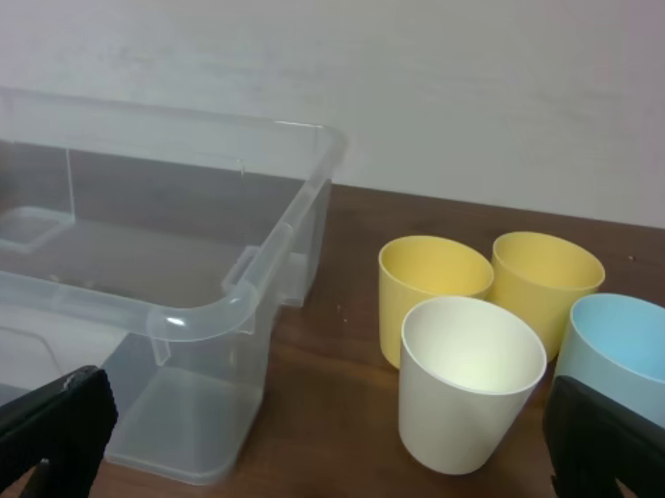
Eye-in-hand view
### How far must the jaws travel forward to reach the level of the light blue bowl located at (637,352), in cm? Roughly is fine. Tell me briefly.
15 centimetres from the fingertips.

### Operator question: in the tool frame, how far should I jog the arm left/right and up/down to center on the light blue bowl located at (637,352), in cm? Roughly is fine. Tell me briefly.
Go 19 centimetres to the right and 10 centimetres down.

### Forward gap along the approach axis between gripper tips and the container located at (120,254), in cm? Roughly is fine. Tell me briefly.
Around 32 centimetres to go.

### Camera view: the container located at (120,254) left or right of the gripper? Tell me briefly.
It's left for the container located at (120,254).

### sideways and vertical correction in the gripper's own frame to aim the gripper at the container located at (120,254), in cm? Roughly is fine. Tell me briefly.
Shift 20 centimetres to the left and 12 centimetres down.

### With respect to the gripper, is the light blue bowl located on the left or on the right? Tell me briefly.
Confirmed: right.

